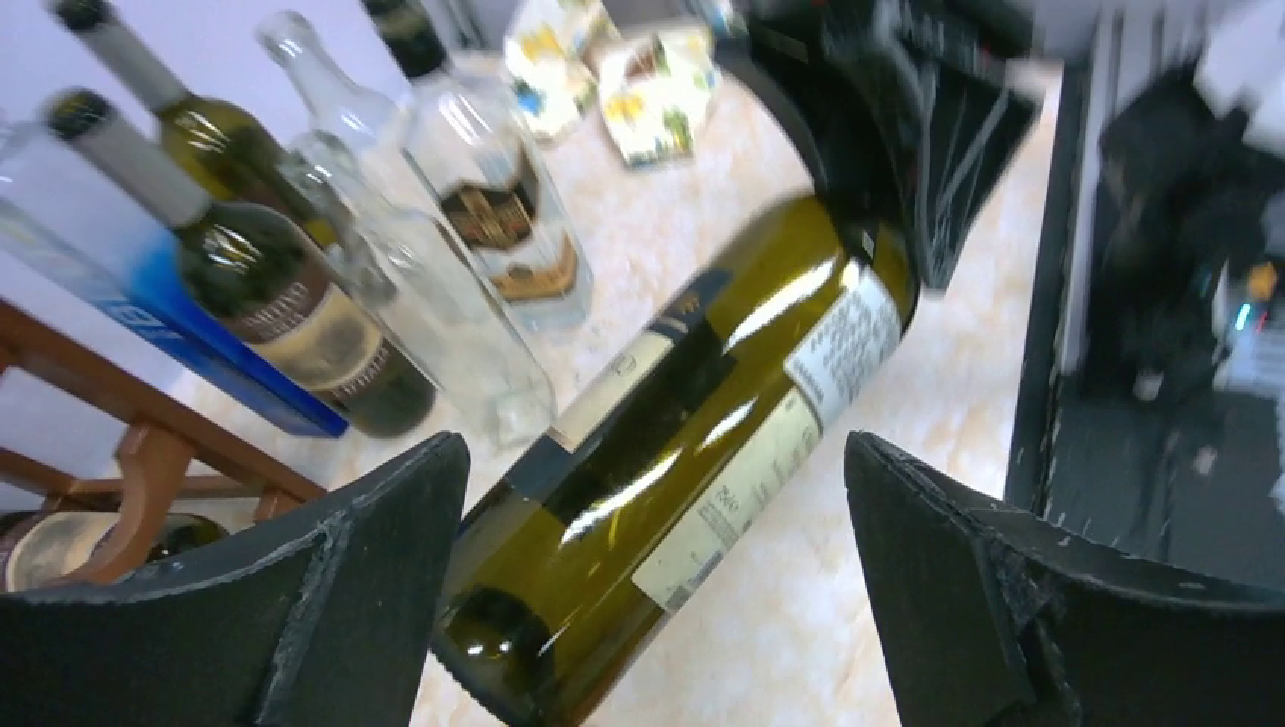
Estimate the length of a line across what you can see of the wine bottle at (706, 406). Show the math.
True size ≈ 20.4 cm
Edge pixels: (465, 687), (872, 214)
Apparent size = √((872 − 465)² + (687 − 214)²) = 624 px
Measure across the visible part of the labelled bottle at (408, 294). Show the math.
True size ≈ 6.0 cm
Edge pixels: (379, 322), (458, 249)
Apparent size = √((458 − 379)² + (322 − 249)²) = 108 px
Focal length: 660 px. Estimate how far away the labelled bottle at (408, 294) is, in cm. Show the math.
Depth = focal length × true size / apparent size = 660 × 6.0 / 108 = 36.7 cm
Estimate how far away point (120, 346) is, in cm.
59.5
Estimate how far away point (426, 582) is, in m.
0.124
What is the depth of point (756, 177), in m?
0.589
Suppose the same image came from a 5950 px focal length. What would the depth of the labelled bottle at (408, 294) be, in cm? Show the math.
Depth = focal length × true size / apparent size = 5950 × 6.0 / 108 = 330.6 cm
